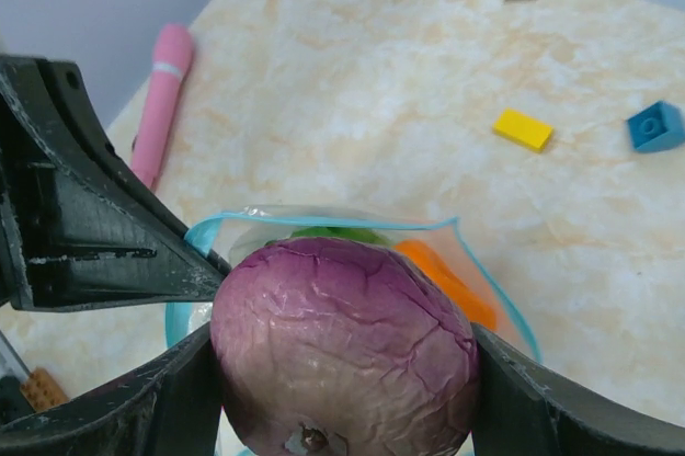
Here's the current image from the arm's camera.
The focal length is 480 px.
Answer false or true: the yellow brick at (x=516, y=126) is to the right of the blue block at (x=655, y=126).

false

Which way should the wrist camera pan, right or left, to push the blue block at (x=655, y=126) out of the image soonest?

left

